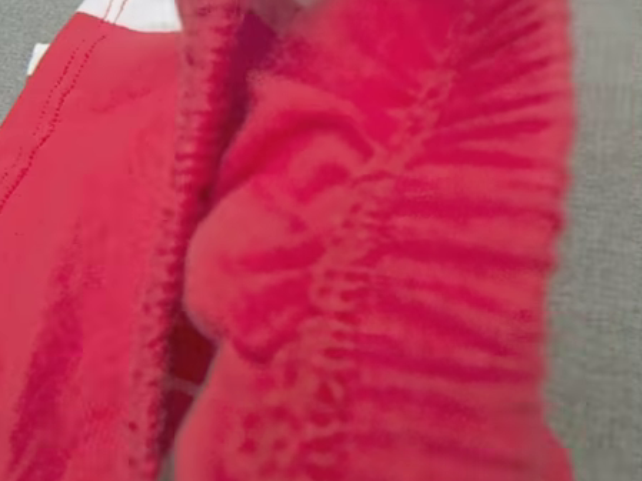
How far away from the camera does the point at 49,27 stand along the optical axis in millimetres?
281

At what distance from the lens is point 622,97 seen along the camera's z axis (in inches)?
8.14

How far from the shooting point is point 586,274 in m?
0.190

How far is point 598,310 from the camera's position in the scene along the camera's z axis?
0.187 metres
